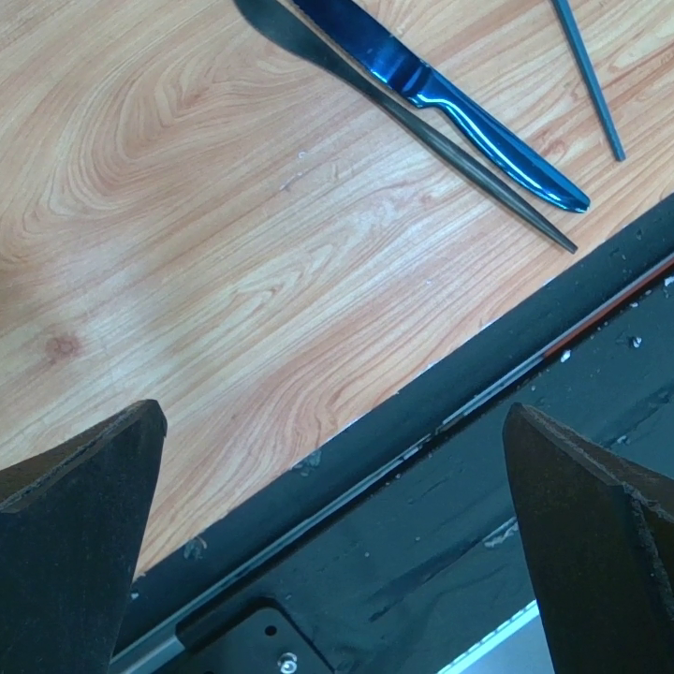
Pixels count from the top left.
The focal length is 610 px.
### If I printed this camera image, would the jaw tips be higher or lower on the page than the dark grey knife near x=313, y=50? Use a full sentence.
The jaw tips are lower in the camera image.

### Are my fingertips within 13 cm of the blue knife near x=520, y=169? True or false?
false

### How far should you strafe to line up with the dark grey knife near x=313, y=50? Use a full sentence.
The left/right displacement of the dark grey knife near x=313, y=50 relative to the tool tip is 1.1 cm left.

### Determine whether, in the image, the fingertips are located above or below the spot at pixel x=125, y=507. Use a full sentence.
The fingertips appear above the spot at pixel x=125, y=507 in the image.

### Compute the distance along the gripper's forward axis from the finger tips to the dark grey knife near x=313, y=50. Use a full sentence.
Along the tool axis, the dark grey knife near x=313, y=50 sits beyond the tool tip by 19.6 cm.

